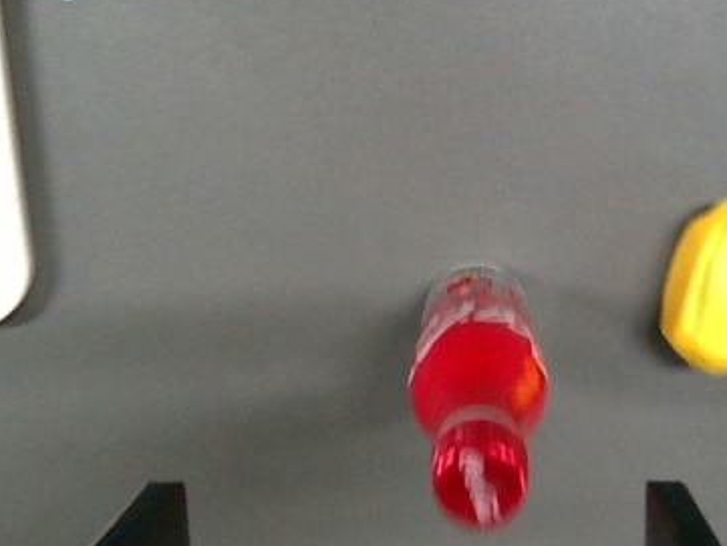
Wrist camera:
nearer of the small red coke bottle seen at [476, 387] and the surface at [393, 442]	small red coke bottle seen at [476, 387]
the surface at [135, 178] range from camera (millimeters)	393
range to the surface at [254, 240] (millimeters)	392
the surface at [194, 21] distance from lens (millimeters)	374
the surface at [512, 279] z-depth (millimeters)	378
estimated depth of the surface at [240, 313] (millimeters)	400
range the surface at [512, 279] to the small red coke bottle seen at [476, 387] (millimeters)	144
